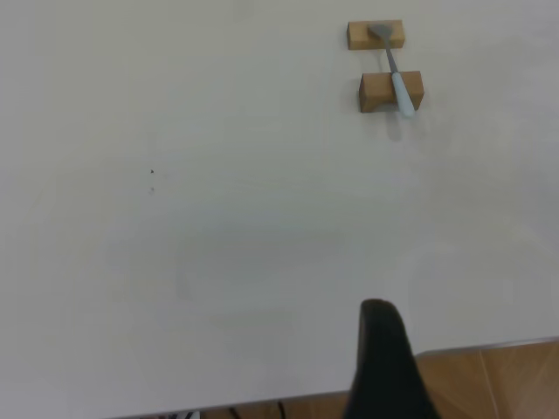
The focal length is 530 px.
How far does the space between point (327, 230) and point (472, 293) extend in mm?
142

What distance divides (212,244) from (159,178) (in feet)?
0.31

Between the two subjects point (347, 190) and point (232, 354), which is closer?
point (232, 354)

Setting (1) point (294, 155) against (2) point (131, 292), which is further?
(1) point (294, 155)

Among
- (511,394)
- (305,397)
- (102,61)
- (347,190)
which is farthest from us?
(511,394)

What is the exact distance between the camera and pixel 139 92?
1.947ft

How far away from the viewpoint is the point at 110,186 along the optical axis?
0.54m

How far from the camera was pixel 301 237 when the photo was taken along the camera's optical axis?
513 mm

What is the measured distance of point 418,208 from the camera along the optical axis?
52.5cm

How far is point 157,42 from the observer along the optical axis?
62.5cm

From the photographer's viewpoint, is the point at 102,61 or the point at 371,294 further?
the point at 102,61

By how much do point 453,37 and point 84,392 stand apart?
1.757ft

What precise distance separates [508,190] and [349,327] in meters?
0.21

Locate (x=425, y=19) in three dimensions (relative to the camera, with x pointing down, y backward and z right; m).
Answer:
(-0.232, -0.636, 0.165)

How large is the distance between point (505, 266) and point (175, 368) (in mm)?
310

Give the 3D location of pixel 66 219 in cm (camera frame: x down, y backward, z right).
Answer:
(0.4, -52.5, -21.3)

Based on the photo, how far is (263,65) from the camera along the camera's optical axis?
1.997ft

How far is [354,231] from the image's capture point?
515 mm

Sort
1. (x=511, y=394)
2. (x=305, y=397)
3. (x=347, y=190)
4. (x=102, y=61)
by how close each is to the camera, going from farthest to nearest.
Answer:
(x=511, y=394) → (x=102, y=61) → (x=347, y=190) → (x=305, y=397)

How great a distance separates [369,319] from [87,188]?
0.48m

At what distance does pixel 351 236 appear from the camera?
1.682 feet

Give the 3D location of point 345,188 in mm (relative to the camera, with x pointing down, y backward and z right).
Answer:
(-27, -536, 60)

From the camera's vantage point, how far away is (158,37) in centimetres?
62.9
